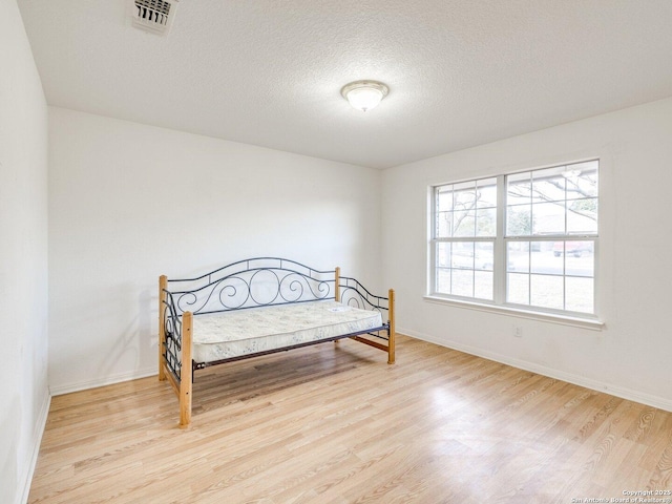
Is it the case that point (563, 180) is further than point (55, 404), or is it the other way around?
point (563, 180)

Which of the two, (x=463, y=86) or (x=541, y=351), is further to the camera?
(x=541, y=351)

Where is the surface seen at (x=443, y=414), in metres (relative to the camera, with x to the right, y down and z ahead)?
(0.79, 1.19, 2.42)

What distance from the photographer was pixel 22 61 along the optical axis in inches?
67.6

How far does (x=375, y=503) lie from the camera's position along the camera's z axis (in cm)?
159

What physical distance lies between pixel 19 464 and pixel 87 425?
0.72 metres

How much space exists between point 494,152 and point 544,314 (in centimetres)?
175

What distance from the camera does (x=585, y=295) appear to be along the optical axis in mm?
3012

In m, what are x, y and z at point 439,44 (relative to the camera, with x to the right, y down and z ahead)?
(0.58, -1.16, 1.85)

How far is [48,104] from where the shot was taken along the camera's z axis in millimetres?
2631

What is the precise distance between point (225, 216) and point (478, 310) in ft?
9.85

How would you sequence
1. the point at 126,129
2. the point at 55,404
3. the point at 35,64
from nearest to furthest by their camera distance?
the point at 35,64
the point at 55,404
the point at 126,129

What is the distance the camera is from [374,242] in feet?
15.9

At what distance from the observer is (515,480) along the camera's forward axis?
1.75 m

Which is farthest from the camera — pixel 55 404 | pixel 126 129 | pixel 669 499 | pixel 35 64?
pixel 126 129

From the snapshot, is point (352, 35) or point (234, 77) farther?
point (234, 77)

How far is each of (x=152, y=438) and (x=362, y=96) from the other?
267 cm

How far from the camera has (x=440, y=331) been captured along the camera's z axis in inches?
162

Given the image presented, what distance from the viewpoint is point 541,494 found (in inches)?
65.1

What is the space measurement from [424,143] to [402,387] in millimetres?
2545

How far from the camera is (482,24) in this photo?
5.51ft

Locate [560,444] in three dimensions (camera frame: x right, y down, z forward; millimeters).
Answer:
(1401, 1204, 2057)

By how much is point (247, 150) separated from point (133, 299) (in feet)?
6.30
